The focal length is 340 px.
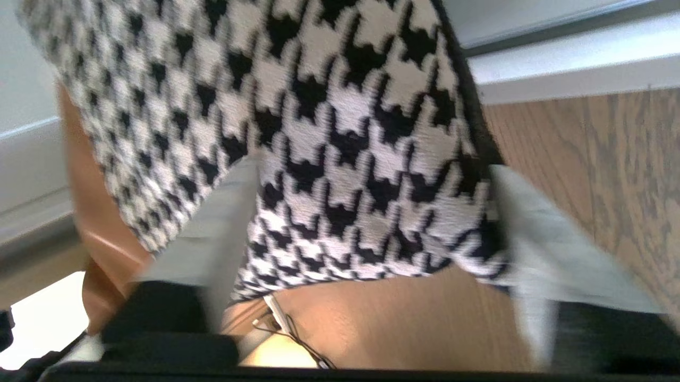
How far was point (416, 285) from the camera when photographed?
0.467m

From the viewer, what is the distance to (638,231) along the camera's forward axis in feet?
0.642

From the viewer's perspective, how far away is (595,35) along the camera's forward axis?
5.40 inches

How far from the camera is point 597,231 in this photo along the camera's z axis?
21.8 cm

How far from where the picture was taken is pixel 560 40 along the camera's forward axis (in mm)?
145

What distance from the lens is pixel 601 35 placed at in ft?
0.447

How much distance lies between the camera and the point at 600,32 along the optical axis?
5.32 inches

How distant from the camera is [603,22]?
133mm

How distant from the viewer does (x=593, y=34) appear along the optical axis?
0.137 m
